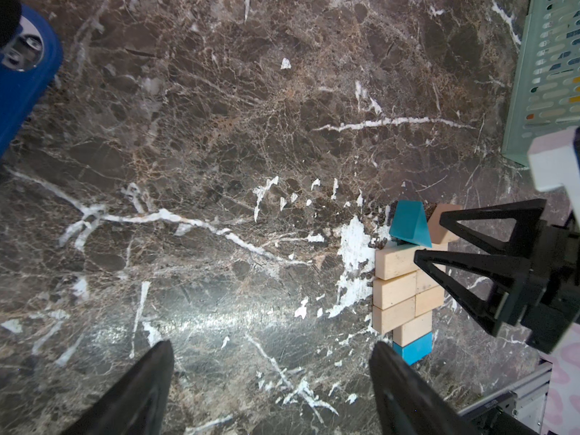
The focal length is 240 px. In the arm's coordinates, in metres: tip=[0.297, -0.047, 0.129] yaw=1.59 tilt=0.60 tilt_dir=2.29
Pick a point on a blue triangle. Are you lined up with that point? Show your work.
Blue triangle: at (407, 228)
Going straight down, the gripper lands at: (204, 270)
Error right in the picture ≈ 0.221 m
Error up in the picture ≈ 0.019 m
Picture right, in the arm's axes = (cos(yaw), sin(yaw)) = (cos(1.59), sin(1.59)) = (-0.019, 1.000)
Picture up, in the arm's axes = (-sin(yaw), cos(yaw)) = (-1.000, -0.019)
Move = error right * picture right + error up * picture up = 0.221 * (-0.019, 1.000) + 0.019 * (-1.000, -0.019) = (-0.023, 0.221) m
New position = tip + move = (0.297, -0.047) + (-0.023, 0.221) = (0.274, 0.174) m
Length of the move = sqrt((-0.023)^2 + 0.221^2) = 0.222 m
Lined up (within 0.02 m)? 0.222 >= 0.02, so no
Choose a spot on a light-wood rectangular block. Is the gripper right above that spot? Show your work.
Light-wood rectangular block: at (413, 330)
Going straight down, the gripper lands at: (204, 270)
Error right in the picture ≈ 0.254 m
Error up in the picture ≈ -0.105 m
Picture right, in the arm's axes = (cos(yaw), sin(yaw)) = (cos(1.59), sin(1.59)) = (-0.019, 1.000)
Picture up, in the arm's axes = (-sin(yaw), cos(yaw)) = (-1.000, -0.019)
Move = error right * picture right + error up * picture up = 0.254 * (-0.019, 1.000) + (-0.105) * (-1.000, -0.019) = (0.100, 0.256) m
New position = tip + move = (0.297, -0.047) + (0.100, 0.256) = (0.397, 0.209) m
Length of the move = sqrt(0.100^2 + 0.256^2) = 0.275 m
Lined up (within 0.02 m)? 0.275 >= 0.02, so no
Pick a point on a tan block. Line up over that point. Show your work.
Tan block: at (398, 314)
Going straight down, the gripper lands at: (204, 270)
Error right in the picture ≈ 0.224 m
Error up in the picture ≈ -0.079 m
Picture right, in the arm's axes = (cos(yaw), sin(yaw)) = (cos(1.59), sin(1.59)) = (-0.019, 1.000)
Picture up, in the arm's axes = (-sin(yaw), cos(yaw)) = (-1.000, -0.019)
Move = error right * picture right + error up * picture up = 0.224 * (-0.019, 1.000) + (-0.079) * (-1.000, -0.019) = (0.075, 0.226) m
New position = tip + move = (0.297, -0.047) + (0.075, 0.226) = (0.372, 0.179) m
Length of the move = sqrt(0.075^2 + 0.226^2) = 0.238 m
Lined up before moving (within 0.02 m)? 0.238 >= 0.02, so no
